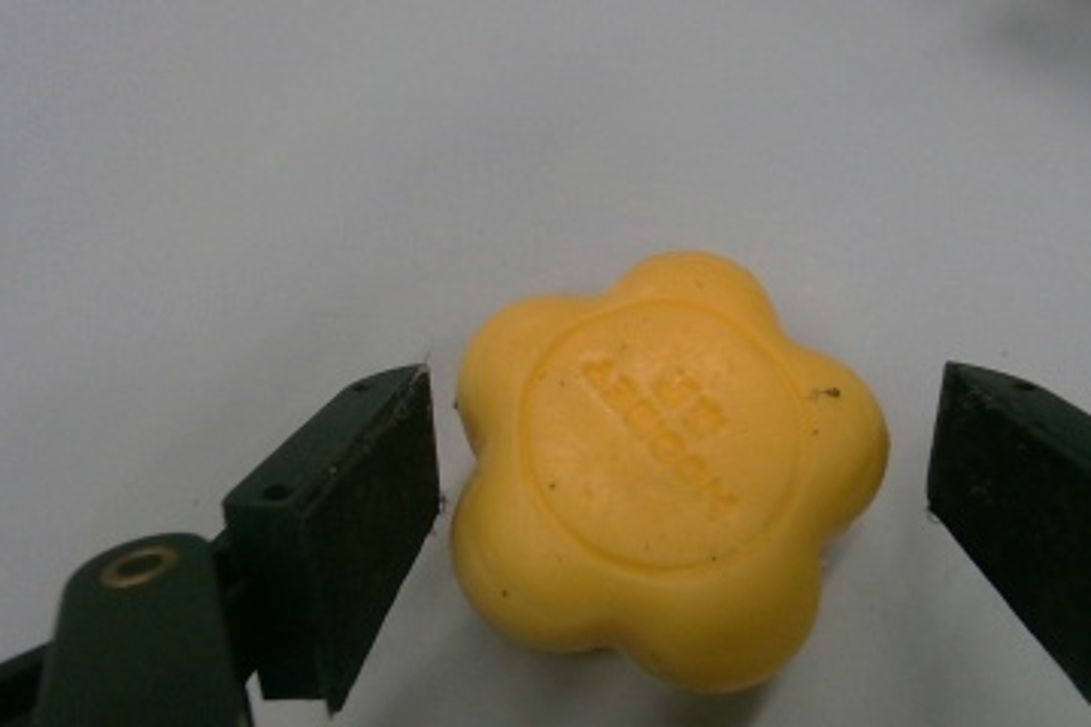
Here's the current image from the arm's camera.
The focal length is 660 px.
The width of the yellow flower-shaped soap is 5.8 centimetres.
